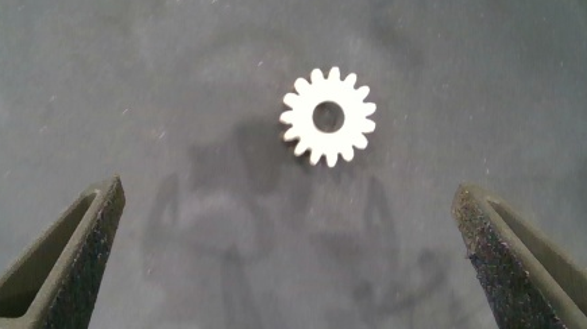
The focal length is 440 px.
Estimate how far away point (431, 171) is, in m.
0.224
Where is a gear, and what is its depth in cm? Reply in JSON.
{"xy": [325, 91], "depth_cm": 19.1}
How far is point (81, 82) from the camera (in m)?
0.209
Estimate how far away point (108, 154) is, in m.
0.214
